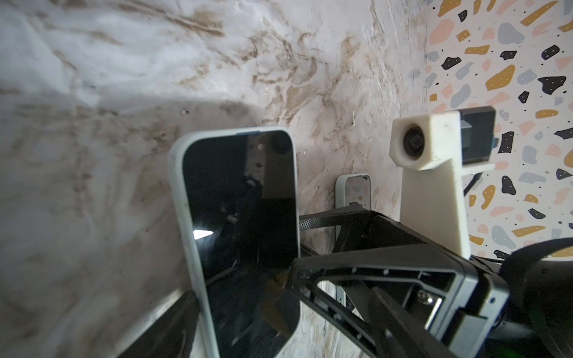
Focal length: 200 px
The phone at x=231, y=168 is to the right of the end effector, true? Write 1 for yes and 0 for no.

0

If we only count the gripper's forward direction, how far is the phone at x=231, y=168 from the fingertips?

2.6 cm.

